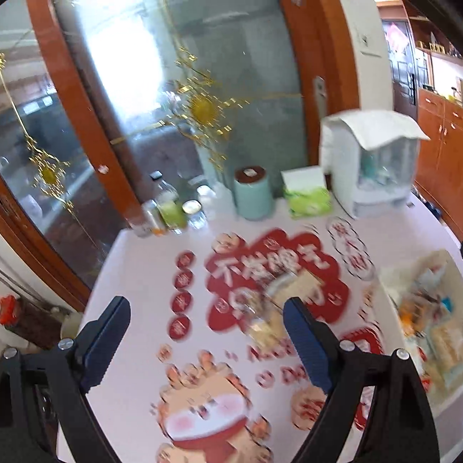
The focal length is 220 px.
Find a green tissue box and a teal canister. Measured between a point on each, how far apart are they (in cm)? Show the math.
Green tissue box: pixel (315, 201), depth ≈ 55.1 cm
Teal canister: pixel (251, 188), depth ≈ 56.8 cm
Difference across the image ≈ 18.5 cm
Depth difference = 56.8 - 55.1 = 1.7 cm
Distance = √(difference across the image² + depth difference²) = √(18.5² + 1.7²) = 18.6 cm
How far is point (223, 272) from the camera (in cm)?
53.7
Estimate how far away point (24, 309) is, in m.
0.963
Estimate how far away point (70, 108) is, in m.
0.473
